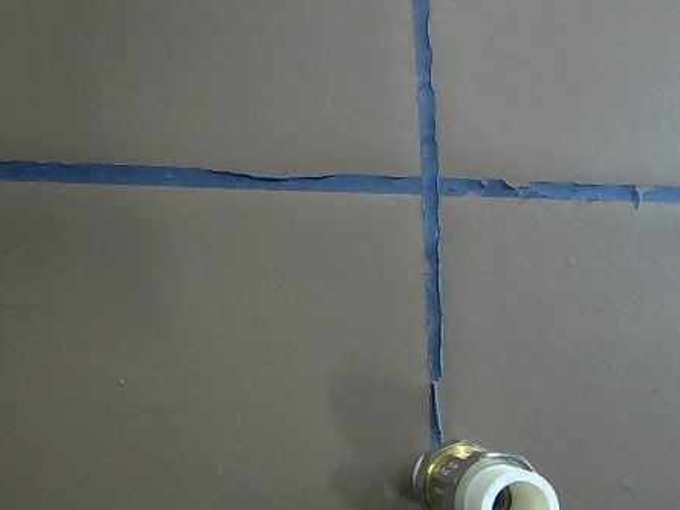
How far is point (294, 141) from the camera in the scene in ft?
1.227

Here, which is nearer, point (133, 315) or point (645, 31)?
point (133, 315)

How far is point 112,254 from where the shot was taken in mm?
349

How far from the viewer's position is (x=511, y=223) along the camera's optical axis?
38.9 cm

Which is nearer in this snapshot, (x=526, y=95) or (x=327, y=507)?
(x=327, y=507)

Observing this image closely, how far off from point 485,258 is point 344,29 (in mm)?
145

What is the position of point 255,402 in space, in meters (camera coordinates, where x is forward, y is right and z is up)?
(0.349, -0.041, -0.072)

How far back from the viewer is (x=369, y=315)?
0.366 meters

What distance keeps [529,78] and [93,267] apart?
256 mm

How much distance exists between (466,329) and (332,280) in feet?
0.252

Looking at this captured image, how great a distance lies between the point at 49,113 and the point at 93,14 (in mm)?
56

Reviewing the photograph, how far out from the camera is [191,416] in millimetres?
343

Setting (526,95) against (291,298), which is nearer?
(291,298)

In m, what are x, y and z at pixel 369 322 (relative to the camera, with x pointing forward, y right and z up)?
(0.366, 0.015, -0.035)

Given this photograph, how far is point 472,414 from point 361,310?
81mm

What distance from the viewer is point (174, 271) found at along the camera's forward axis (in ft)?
1.157

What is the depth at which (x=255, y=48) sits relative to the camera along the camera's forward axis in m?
0.379

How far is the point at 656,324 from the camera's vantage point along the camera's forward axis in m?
0.395

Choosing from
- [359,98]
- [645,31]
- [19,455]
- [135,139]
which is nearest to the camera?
[19,455]

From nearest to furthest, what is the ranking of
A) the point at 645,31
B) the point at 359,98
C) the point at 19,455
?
the point at 19,455 → the point at 359,98 → the point at 645,31

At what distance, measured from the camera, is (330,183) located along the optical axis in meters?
0.374

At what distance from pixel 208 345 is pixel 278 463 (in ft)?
0.220

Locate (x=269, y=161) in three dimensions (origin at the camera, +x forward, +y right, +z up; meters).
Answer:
(0.370, -0.036, 0.048)
